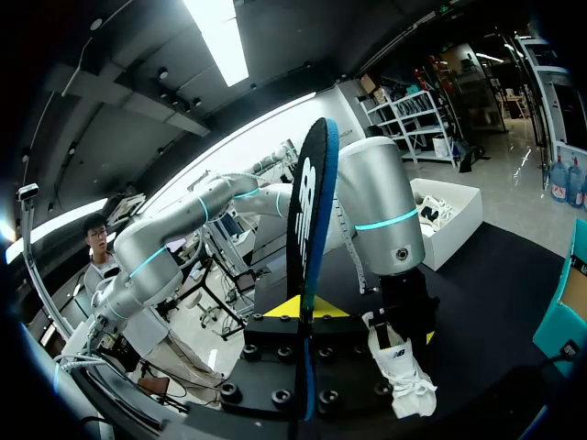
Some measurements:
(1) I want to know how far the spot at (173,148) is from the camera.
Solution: around 383.0 centimetres
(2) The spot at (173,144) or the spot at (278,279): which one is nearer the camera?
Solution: the spot at (278,279)
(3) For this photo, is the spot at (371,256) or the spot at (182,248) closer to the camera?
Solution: the spot at (371,256)
